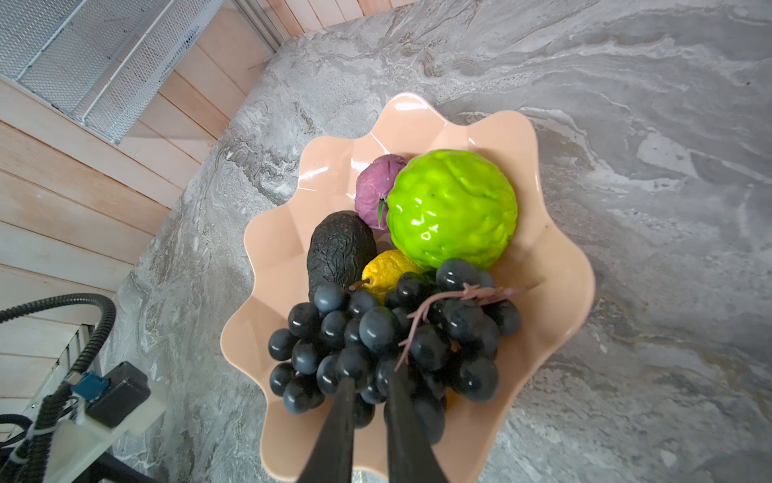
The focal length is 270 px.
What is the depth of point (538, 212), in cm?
14.9
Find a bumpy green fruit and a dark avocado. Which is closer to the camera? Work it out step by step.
Bumpy green fruit: at (453, 209), depth ≈ 13.7 cm
Dark avocado: at (338, 250), depth ≈ 20.3 cm
Comparison: 13.7 < 20.3
Closer: bumpy green fruit
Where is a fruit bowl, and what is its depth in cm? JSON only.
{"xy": [555, 293], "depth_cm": 12.2}
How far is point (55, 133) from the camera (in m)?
0.470
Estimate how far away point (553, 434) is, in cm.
14.7
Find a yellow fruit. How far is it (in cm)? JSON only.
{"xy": [386, 268], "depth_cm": 17.4}
